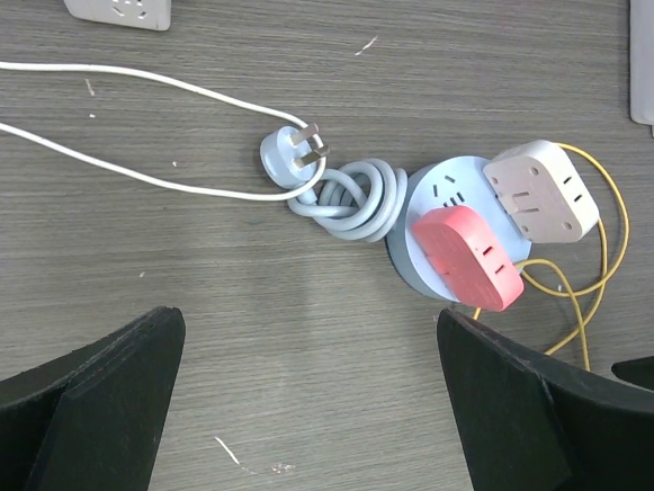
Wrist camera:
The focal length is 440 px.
Operator: Given a maximum jaw aperture of 9cm, is the white adapter at (539,187) too wide to be grasped between the jaws? Return a boolean.
Robot: False
Operator: Hey, quick question: would the pink power strip at (459,243) be too wide for the gripper if the fingers open to 3cm? Return a boolean.
Robot: True
Operator: With the wrist camera held in place, toward which side should the pink power strip at (459,243) be moved to centre it horizontally in the image?
Robot: left
Operator: What is the camera-frame offset (left/right, up/down, forward/back) of the white adapter at (539,187) relative to the pink power strip at (459,243)? (Unit: centimeters)
Robot: right 5.3, up 3.4, forward 1.9
